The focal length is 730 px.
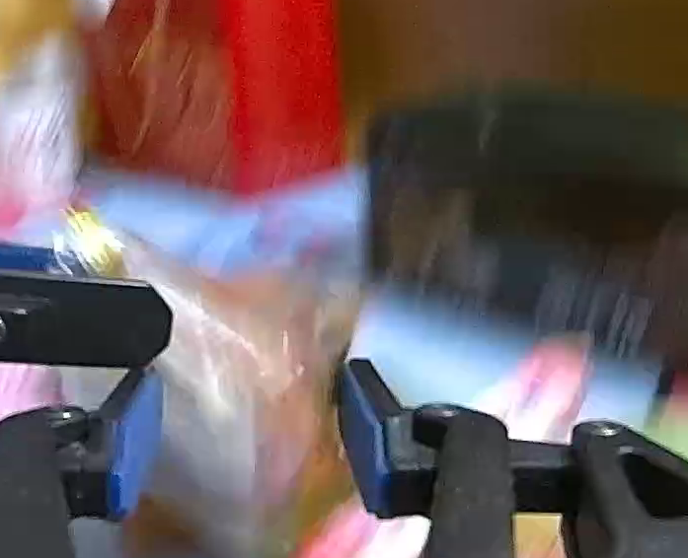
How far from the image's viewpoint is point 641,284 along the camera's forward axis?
0.892 feet

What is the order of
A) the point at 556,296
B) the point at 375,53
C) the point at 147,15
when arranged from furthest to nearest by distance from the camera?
1. the point at 375,53
2. the point at 147,15
3. the point at 556,296

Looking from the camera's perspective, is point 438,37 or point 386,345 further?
point 438,37

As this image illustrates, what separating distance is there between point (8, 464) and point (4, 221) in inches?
18.21

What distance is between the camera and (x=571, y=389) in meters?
0.225

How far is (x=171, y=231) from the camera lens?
0.460 meters

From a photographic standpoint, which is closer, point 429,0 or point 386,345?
point 386,345

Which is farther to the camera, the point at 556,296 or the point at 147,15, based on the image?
the point at 147,15

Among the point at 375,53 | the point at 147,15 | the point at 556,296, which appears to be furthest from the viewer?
the point at 375,53

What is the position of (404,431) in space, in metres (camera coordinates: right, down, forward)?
(0.009, 0.022, 0.105)

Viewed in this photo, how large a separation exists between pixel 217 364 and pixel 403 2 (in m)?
0.423

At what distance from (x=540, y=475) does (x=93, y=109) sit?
0.569 m

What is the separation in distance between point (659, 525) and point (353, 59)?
519 millimetres

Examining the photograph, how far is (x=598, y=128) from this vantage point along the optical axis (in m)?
0.330

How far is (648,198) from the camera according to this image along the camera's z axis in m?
0.259

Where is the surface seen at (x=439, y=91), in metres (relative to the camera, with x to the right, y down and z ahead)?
(0.071, -0.134, 0.519)

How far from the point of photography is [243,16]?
0.445 meters

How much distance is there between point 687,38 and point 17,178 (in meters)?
0.484

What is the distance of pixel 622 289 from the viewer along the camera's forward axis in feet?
0.913

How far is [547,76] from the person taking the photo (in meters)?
0.465

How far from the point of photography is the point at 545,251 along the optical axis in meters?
0.297

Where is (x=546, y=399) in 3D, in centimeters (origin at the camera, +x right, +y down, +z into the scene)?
(6.2, 3.7, 21.9)

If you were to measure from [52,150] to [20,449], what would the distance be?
0.504 m
